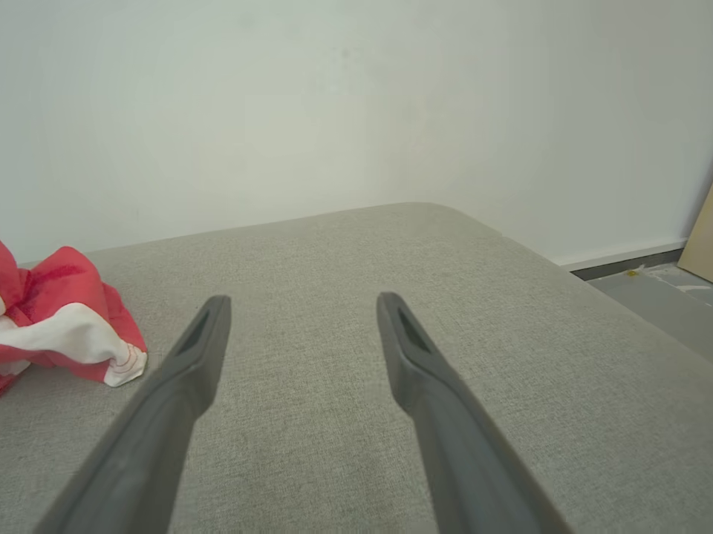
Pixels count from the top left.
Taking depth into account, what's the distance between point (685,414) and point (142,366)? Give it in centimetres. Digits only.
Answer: 34.9
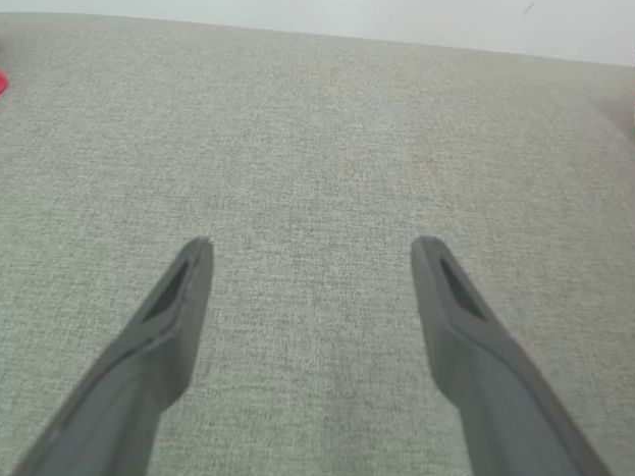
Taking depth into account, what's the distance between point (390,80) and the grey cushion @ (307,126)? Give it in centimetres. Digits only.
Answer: 9.8
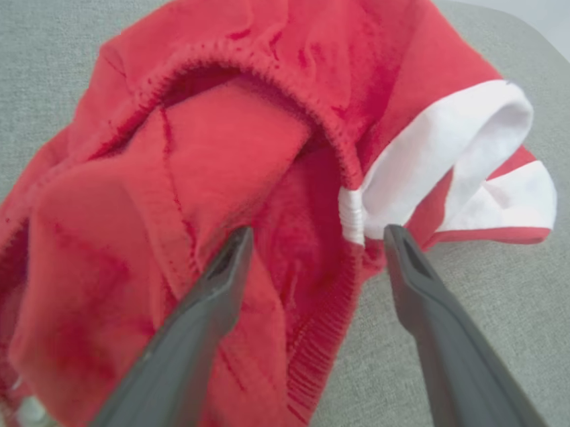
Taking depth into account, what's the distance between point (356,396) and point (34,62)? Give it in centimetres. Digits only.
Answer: 23.3
